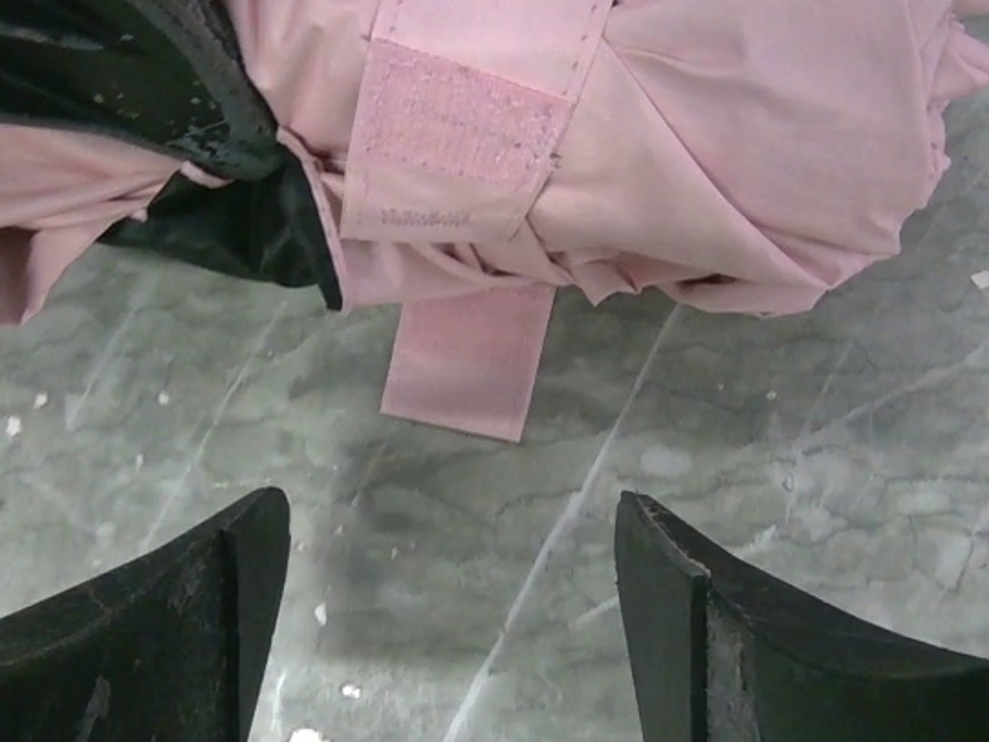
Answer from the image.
The pink strap @ (486, 44), compared to the fabric @ (728, 169), appears on the left side in the image.
In image terms, the vertical direction the fabric @ (728, 169) must move to reach the pink strap @ (486, 44) is up.
